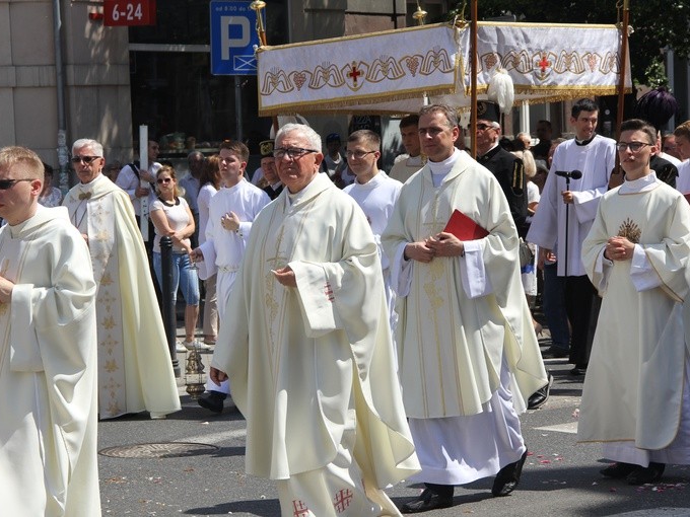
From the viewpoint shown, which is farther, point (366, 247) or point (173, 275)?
point (173, 275)

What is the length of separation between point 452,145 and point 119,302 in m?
3.62

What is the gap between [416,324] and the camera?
6.65 metres

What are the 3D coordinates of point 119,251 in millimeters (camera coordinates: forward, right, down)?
(9492, -1600, -47)

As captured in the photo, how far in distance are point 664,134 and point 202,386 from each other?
24.7ft

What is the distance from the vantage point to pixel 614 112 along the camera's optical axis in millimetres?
19150

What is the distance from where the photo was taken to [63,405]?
207 inches

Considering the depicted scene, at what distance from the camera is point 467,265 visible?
21.2 feet

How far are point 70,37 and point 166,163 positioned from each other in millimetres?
1979

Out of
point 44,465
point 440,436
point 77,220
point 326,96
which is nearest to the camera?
point 44,465

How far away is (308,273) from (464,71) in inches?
198

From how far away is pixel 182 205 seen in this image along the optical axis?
41.5ft

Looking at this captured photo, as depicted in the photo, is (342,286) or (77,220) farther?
(77,220)

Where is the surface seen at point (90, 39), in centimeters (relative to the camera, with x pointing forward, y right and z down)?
(1571, -298, -258)

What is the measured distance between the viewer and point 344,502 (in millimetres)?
5672

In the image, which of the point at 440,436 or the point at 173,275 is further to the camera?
the point at 173,275

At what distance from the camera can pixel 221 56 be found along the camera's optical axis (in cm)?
1240

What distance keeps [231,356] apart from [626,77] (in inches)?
260

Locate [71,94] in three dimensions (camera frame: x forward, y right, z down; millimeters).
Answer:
(15562, -3178, -1905)

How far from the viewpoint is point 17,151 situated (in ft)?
17.9

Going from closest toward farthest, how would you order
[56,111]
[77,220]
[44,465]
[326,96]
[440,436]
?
[44,465] < [440,436] < [77,220] < [326,96] < [56,111]

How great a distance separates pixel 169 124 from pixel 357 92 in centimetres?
617

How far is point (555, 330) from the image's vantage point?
1184 centimetres
